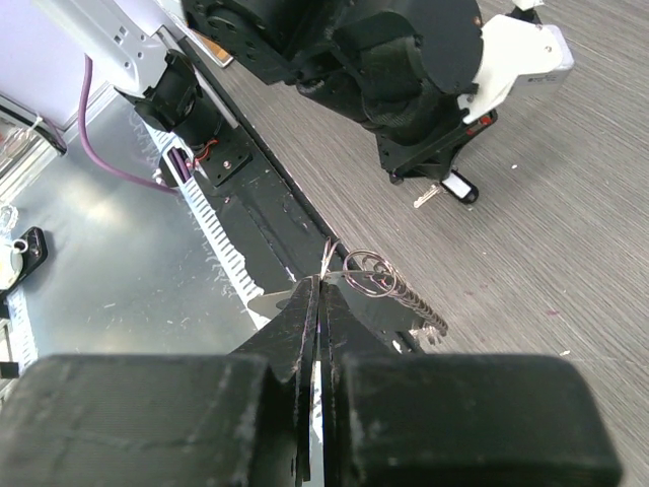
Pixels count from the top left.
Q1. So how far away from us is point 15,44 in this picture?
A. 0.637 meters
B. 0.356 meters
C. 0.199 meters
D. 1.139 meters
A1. A.

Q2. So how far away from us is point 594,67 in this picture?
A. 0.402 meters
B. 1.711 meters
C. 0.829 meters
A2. A.

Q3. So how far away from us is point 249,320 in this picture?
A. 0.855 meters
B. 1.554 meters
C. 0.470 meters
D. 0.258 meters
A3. C.

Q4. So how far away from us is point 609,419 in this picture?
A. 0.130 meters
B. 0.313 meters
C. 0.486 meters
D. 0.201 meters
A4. B.

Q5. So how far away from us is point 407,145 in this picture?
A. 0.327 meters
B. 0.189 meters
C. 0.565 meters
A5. A.

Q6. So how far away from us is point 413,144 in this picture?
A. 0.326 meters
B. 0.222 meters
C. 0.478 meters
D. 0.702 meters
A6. A.

